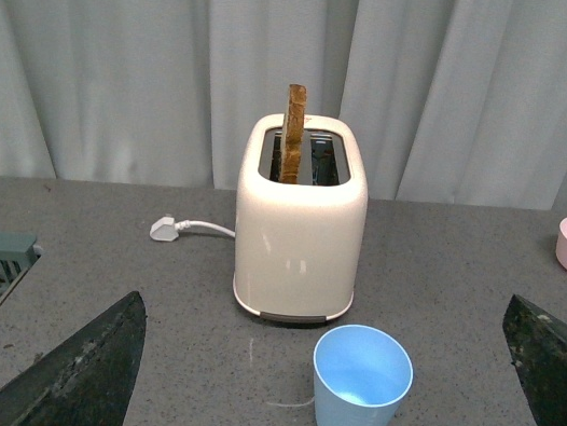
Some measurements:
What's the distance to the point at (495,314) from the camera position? About 50.4 centimetres
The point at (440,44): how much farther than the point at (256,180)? About 19.6 centimetres
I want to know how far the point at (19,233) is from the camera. About 59.7 centimetres
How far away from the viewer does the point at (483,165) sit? About 69.2 centimetres
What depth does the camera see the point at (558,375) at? About 8.1 centimetres
